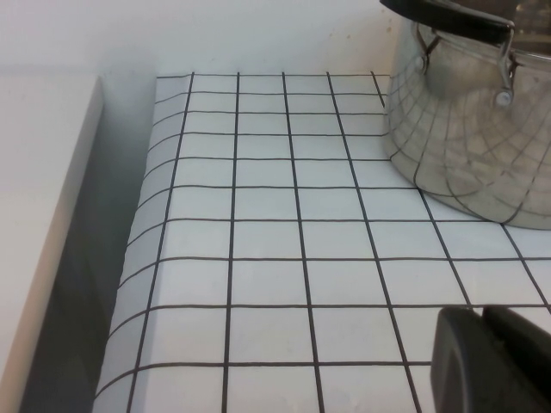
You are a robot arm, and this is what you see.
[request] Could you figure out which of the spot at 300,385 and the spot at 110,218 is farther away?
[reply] spot at 110,218
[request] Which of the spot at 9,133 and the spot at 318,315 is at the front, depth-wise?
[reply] spot at 318,315
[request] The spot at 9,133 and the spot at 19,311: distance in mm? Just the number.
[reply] 212
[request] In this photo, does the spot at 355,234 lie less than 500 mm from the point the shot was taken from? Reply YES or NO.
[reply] YES
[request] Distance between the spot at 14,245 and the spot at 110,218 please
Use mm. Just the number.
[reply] 308
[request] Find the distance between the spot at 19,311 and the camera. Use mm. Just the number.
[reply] 301
